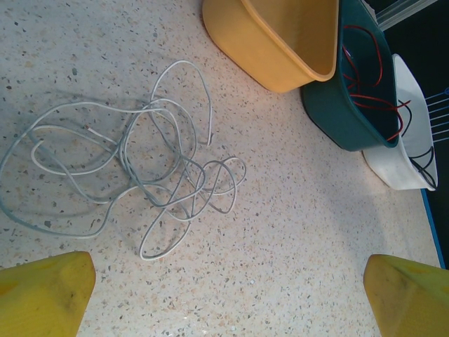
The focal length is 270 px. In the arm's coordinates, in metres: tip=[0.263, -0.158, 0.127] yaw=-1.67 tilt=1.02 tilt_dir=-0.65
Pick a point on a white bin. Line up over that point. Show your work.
White bin: at (391, 164)
Spot straight below the gripper: (113, 265)
Gap right in the image ≈ 0.395 m
Gap up in the image ≈ 0.154 m
Image right, in the arm's axes = (cos(yaw), sin(yaw)) = (cos(-1.67), sin(-1.67)) = (-0.099, -0.995)
Image up, in the arm's axes = (-sin(yaw), cos(yaw)) = (0.995, -0.099)
Move = gap right · image right + gap up · image up = 0.395 · (-0.099, -0.995) + 0.154 · (0.995, -0.099) = (0.114, -0.408) m
Goal = tip + move = (0.263, -0.158) + (0.114, -0.408) = (0.377, -0.566) m
Distance to move = √(0.114² + (-0.408)²) = 0.424 m
Lined up already (within 0.02 m)? 0.424 ≥ 0.02, so no
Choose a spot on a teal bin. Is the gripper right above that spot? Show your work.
Teal bin: at (358, 128)
Spot straight below the gripper: (113, 265)
Gap right in the image ≈ 0.265 m
Gap up in the image ≈ 0.169 m
Image right, in the arm's axes = (cos(yaw), sin(yaw)) = (cos(-1.67), sin(-1.67)) = (-0.099, -0.995)
Image up, in the arm's axes = (-sin(yaw), cos(yaw)) = (0.995, -0.099)
Move = gap right · image right + gap up · image up = 0.265 · (-0.099, -0.995) + 0.169 · (0.995, -0.099) = (0.142, -0.280) m
Goal = tip + move = (0.263, -0.158) + (0.142, -0.280) = (0.405, -0.438) m
Distance to move = √(0.142² + (-0.280)²) = 0.314 m
Lined up (within 0.02 m)? 0.314 ≥ 0.02, so no
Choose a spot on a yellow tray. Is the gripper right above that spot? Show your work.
Yellow tray: at (281, 41)
Spot straight below the gripper: (113, 265)
Gap right in the image ≈ 0.099 m
Gap up in the image ≈ 0.194 m
Image right, in the arm's axes = (cos(yaw), sin(yaw)) = (cos(-1.67), sin(-1.67)) = (-0.099, -0.995)
Image up, in the arm's axes = (-sin(yaw), cos(yaw)) = (0.995, -0.099)
Move = gap right · image right + gap up · image up = 0.099 · (-0.099, -0.995) + 0.194 · (0.995, -0.099) = (0.183, -0.118) m
Goal = tip + move = (0.263, -0.158) + (0.183, -0.118) = (0.446, -0.276) m
Distance to move = √(0.183² + (-0.118)²) = 0.218 m
Lined up (within 0.02 m)? 0.218 ≥ 0.02, so no
